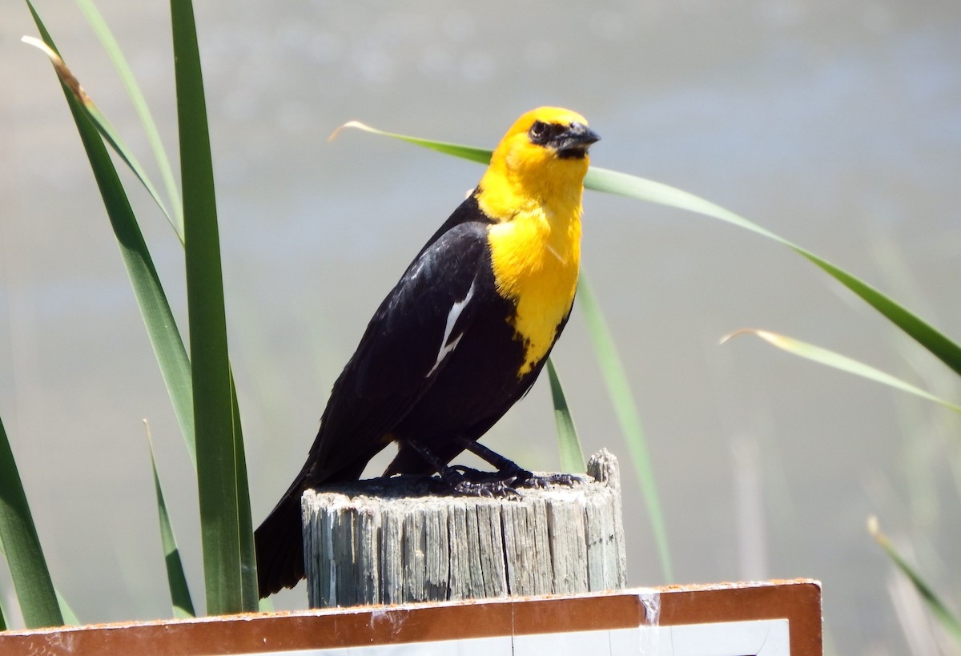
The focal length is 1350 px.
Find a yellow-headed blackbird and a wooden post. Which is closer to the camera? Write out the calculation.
Yellow-headed blackbird: at (456, 334), depth ≈ 55.6 cm
Wooden post: at (463, 540), depth ≈ 46.9 cm
Depths: 46.9 < 55.6
Answer: wooden post
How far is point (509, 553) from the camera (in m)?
0.47
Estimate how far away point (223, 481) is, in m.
0.45
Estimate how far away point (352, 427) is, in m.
0.56
